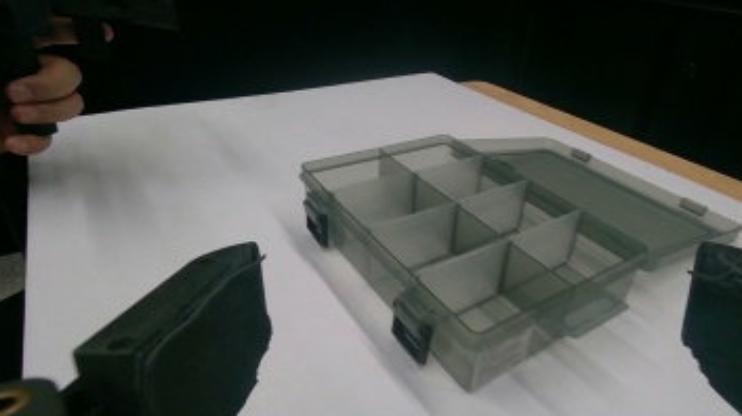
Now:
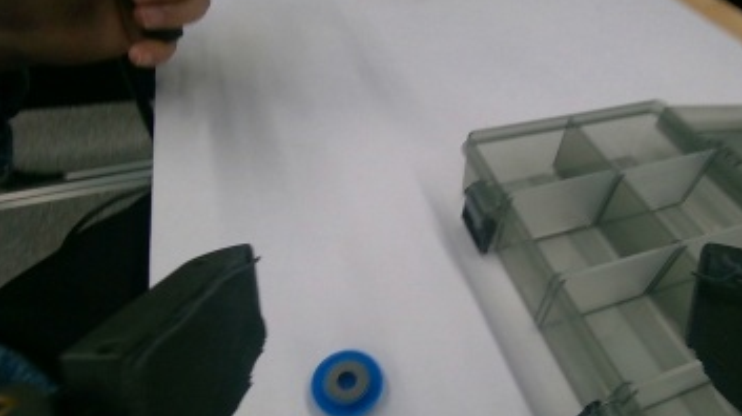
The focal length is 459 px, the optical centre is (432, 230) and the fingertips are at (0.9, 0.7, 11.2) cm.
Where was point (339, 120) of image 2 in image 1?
[204, 184]
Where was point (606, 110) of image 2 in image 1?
[407, 143]
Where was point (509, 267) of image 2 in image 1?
[350, 257]
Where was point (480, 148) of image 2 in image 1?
[314, 175]
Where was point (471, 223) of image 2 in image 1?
[314, 228]
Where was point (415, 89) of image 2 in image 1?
[269, 159]
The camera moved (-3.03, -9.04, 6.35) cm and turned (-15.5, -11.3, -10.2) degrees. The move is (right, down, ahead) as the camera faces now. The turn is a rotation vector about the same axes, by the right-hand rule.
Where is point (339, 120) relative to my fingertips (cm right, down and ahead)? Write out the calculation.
Match in image 1: (204, 184)
Lens distortion: small
Corrected for the turn = (204, 184) rotated by (15.5, 11.3, 10.2) degrees = (318, 28)
Parallax in y = 28 - 120 = -92 px
Pixels from centre = 28 - 230 = -202 px
Depth = (focal length * move down - pixels from centre * move ahead) / parallax = (459 * (-9.04) - (-202) * 6.35) / (-92) = (-4149.36 - (-1282.7)) / (-92) = -2866.66 / (-92) = 31.2 cm
Right of the camera = (x - centre x) * depth / focal length = (339 - 432) * 31.2 / 459 = -6.3 cm
Down from the camera = (y - centre y) * depth / focal length = (120 - 230) * 31.2 / 459 = -7.5 cm
Offset = (right, down, depth) - fingertips = (-6.3, -7.5, 31.2) - (0.9, 0.7, 11.2) = (-7.2, -8.2, 20.0) cm
Between the fingers? no
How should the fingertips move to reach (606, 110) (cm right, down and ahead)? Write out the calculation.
Match in image 1: (407, 143)
Lens distortion: small
Corrected for the turn = (407, 143) rotated by (15.5, 11.3, 10.2) degrees = (530, 7)
Parallax in y = 7 - 110 = -103 px
Pixels from centre = 7 - 230 = -223 px
Depth = (focal length * move down - pixels from centre * move ahead) / parallax = (459 * (-9.04) - (-223) * 6.35) / (-103) = (-4149.36 - (-1416.05)) / (-103) = -2733.31 / (-103) = 26.5 cm
Right of the camera = (x - centre x) * depth / focal length = (606 - 432) * 26.5 / 459 = 10.0 cm
Down from the camera = (y - centre y) * depth / focal length = (110 - 230) * 26.5 / 459 = -6.9 cm
Offset = (right, down, depth) - fingertips = (10.0, -6.9, 26.5) - (0.9, 0.7, 11.2) = (9.1, -7.6, 15.3) cm
Between the fingers? no
